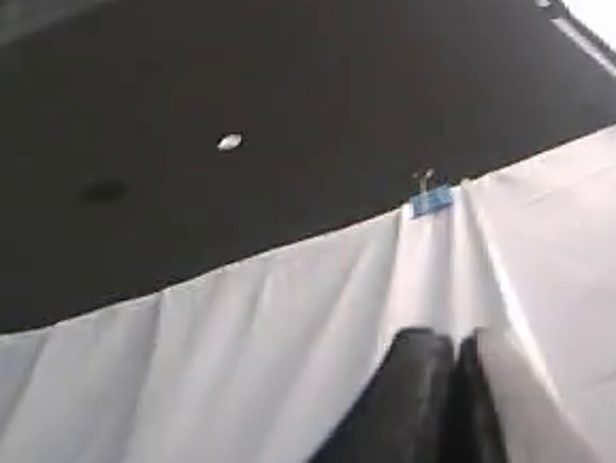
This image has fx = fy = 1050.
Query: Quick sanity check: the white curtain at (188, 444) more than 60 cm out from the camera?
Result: yep
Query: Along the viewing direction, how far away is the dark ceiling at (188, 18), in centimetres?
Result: 340
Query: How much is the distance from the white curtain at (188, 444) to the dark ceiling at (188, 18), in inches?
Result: 88
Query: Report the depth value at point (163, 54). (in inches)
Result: 138
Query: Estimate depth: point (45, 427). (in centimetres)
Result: 154
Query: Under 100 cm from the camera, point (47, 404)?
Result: nope
